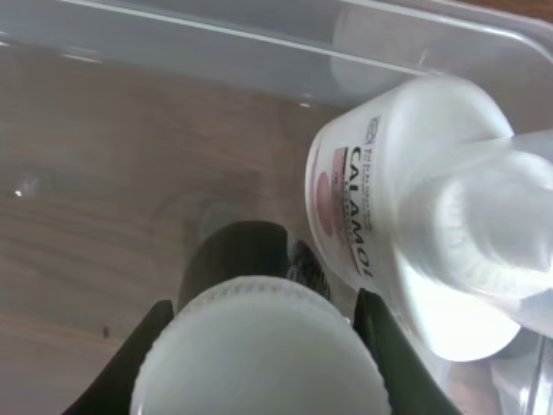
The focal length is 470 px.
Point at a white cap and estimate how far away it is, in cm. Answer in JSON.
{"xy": [235, 376], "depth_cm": 5.4}
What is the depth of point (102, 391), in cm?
6.0
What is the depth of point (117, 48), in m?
0.193
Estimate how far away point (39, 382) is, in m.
0.192
